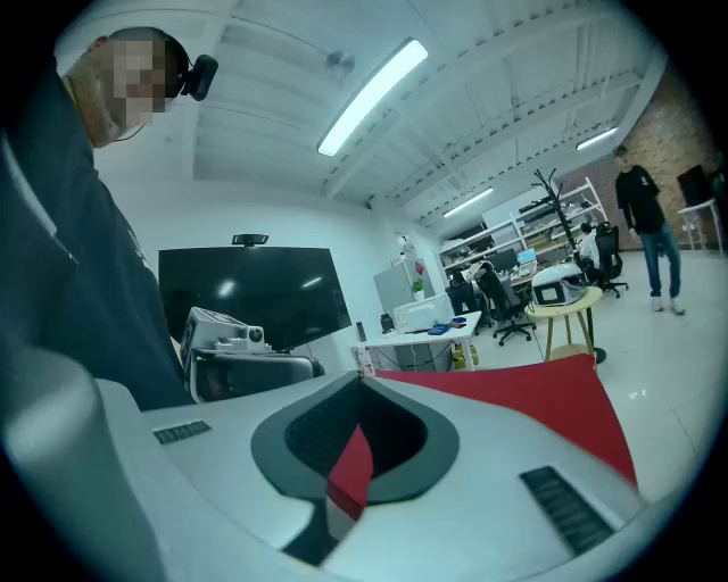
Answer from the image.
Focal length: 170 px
The point at <295, 244> has a depth from the camera of 1.72 metres.
The scene depth at the point at <468, 186> is 3.06 metres.
Taking depth into account, the point at <374, 338> and the point at <295, 244> are 1.32 metres apart.
The estimated depth of the point at <514, 268> from the camera is 2.56 metres.
Between the point at <220, 177> and the point at <380, 192>, the distance is 2.36 metres.
In this photo, of the point at <380, 192> and the point at <374, 338>, the more distant one is the point at <380, 192>.
The point at <514, 268> and the point at <340, 219> sit about 3.22 metres from each other.
The photo places the point at <220, 177> at a depth of 1.31 metres.
